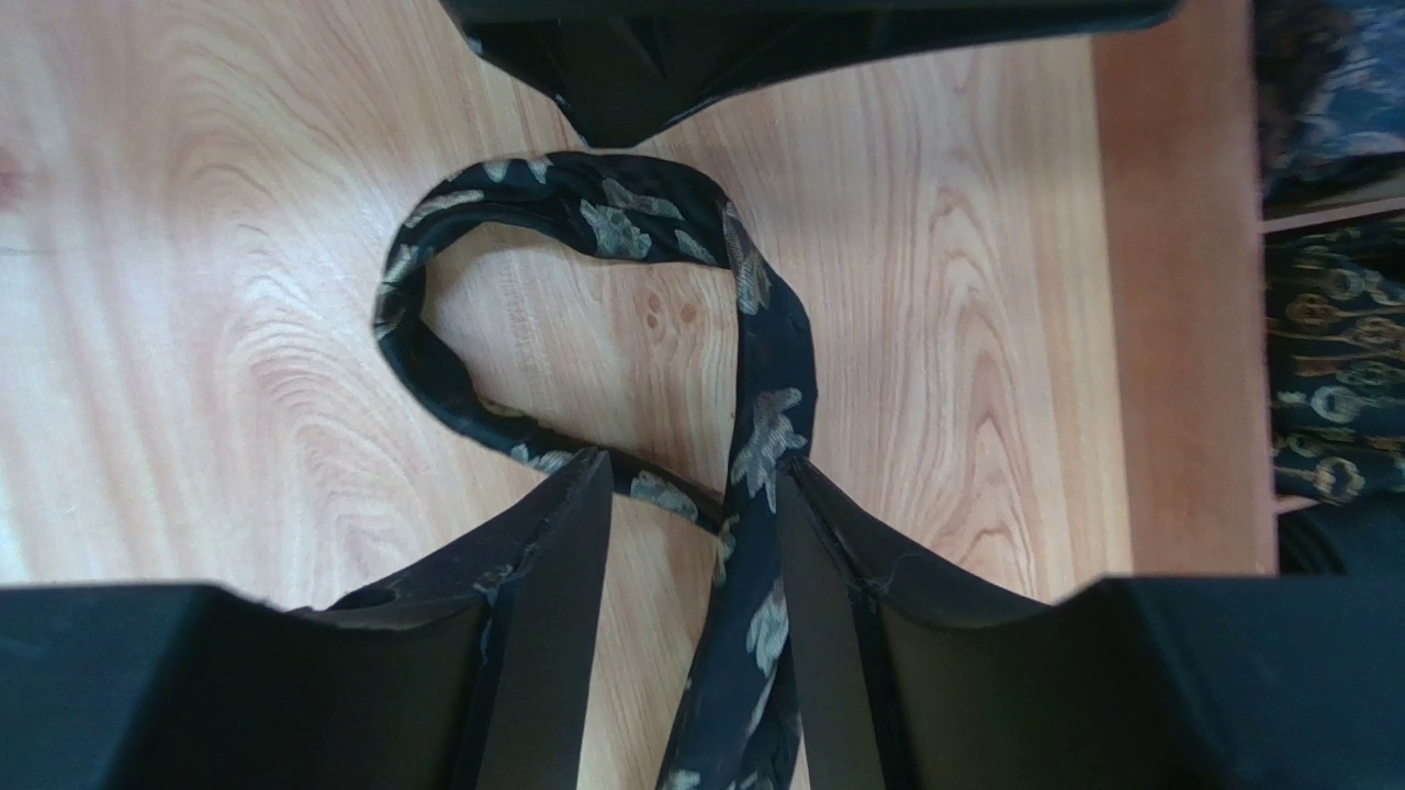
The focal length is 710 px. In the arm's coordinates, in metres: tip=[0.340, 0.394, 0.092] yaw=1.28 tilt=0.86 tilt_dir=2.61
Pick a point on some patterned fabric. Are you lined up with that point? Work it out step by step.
Patterned fabric: pixel (1334, 270)
Where the gripper would land if lowered vertically: (635, 438)
Error right in the image ≈ 0.171 m
Error up in the image ≈ 0.046 m
Image right, in the arm's axes = (cos(yaw), sin(yaw)) = (cos(1.28), sin(1.28)) = (0.287, 0.958)
Image up, in the arm's axes = (-sin(yaw), cos(yaw)) = (-0.958, 0.287)
Move = error right × image right + error up × image up = 0.171 × (0.287, 0.958) + 0.046 × (-0.958, 0.287) = (0.005, 0.177) m
Target = tip + move = (0.340, 0.394) + (0.005, 0.177) = (0.345, 0.571) m
Length of the move = √(0.005² + 0.177²) = 0.177 m
Lined up (within 0.02 m)? 0.177 ≥ 0.02, so no
